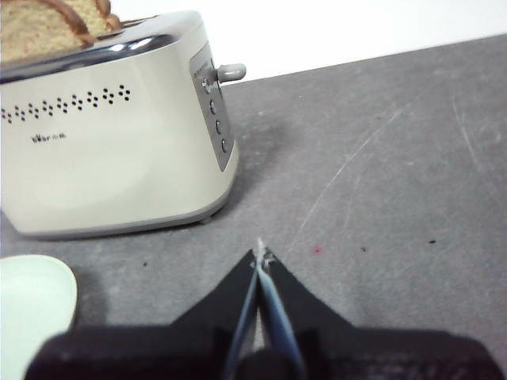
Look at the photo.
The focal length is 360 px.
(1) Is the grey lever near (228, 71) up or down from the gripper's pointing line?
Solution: Move the gripper up.
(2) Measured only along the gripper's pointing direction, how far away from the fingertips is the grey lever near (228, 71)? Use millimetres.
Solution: 261mm forward.
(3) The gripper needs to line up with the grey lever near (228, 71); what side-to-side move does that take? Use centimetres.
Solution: Maybe 3.1cm to the left.
